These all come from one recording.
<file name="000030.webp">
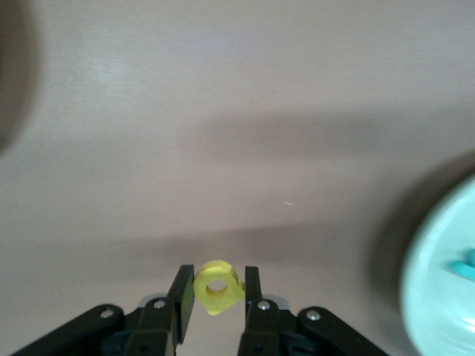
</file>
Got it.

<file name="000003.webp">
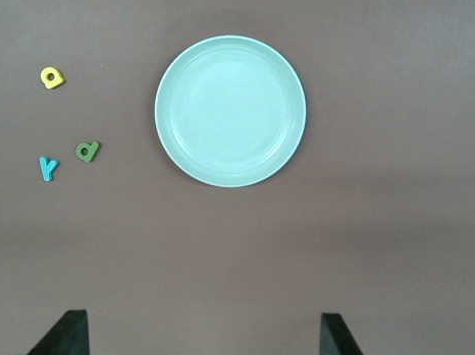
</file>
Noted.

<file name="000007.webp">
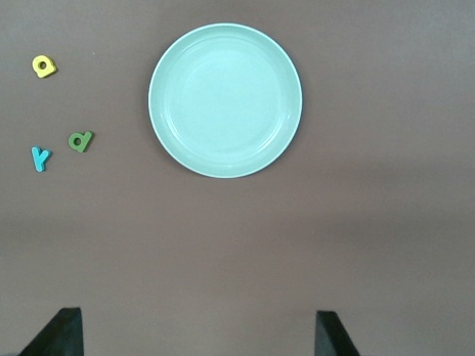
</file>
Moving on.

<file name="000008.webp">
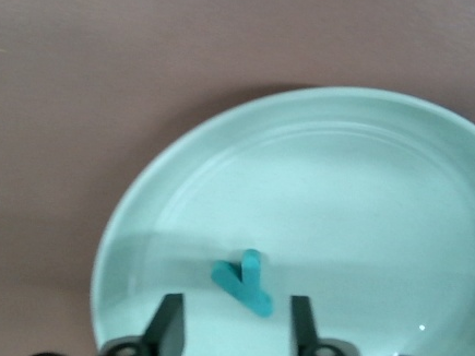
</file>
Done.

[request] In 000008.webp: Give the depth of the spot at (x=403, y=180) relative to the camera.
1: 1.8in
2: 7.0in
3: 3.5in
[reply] 2
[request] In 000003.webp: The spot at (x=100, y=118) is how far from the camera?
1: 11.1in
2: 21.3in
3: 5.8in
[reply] 2
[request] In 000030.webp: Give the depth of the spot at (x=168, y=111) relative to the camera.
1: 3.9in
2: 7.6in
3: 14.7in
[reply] 2
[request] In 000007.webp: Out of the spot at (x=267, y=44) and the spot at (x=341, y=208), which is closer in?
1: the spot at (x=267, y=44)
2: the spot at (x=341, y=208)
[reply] 1
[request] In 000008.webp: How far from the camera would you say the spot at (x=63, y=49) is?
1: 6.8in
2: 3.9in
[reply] 1
